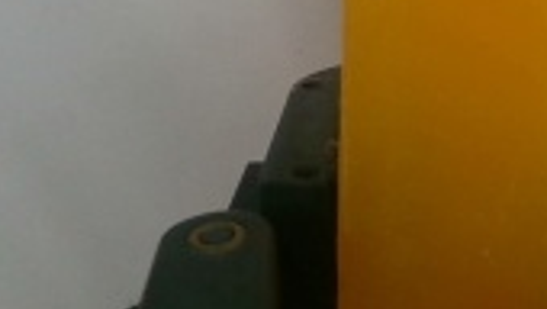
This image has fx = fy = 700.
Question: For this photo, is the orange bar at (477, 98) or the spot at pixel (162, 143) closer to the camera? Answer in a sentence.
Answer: For the orange bar at (477, 98) versus the spot at pixel (162, 143), closer to the camera is the orange bar at (477, 98).

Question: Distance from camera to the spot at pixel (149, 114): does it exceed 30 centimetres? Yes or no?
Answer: No

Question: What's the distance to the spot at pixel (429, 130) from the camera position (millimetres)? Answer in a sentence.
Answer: The spot at pixel (429, 130) sits 67 millimetres from the camera.

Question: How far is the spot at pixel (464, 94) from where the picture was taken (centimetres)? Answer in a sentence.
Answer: In this image, the depth of the spot at pixel (464, 94) is roughly 6.5 centimetres.

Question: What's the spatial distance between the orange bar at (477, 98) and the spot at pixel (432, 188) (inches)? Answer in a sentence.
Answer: The Euclidean distance from the orange bar at (477, 98) to the spot at pixel (432, 188) measures 0.4 inches.

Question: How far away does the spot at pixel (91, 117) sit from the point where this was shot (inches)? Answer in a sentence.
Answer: The range from the camera to the spot at pixel (91, 117) is 5.8 inches.

